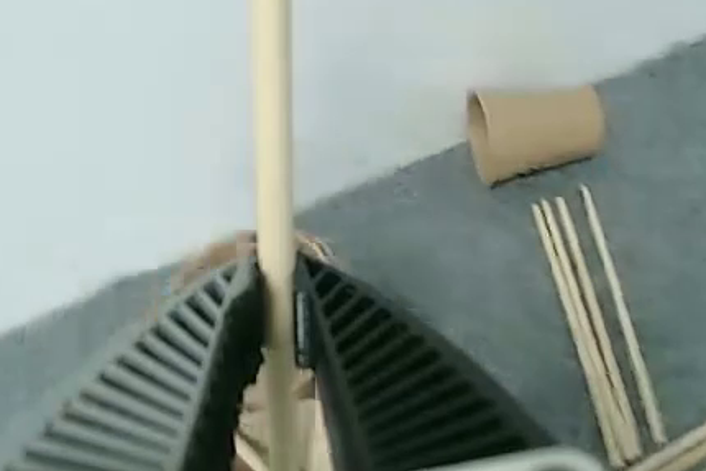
The real-world length of the brown paper cup seen at <522, 133> comes to approximately 9 cm.
The true width of the brown paper cup seen at <522, 133> is 5 cm.
Relative to the camera, the brown paper cup seen at <522, 133> sits at a depth of 49 cm.
